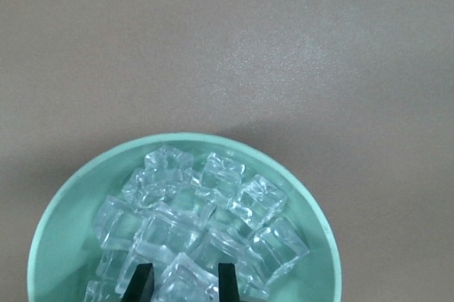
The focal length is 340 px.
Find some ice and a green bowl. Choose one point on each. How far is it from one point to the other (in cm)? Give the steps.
Ice: pixel (260, 200), depth: about 16.6 cm
Green bowl: pixel (65, 256), depth: about 16.3 cm
Gap across the image: about 9.7 cm
Depth gap = 16.6 - 16.3 = 0.3 cm
Total distance = sqrt(gap across the image^2 + depth gap^2) = sqrt(9.7^2 + 0.3^2) = 9.7 cm
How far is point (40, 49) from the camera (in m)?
0.186
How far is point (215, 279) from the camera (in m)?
0.171
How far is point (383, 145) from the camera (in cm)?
18.9
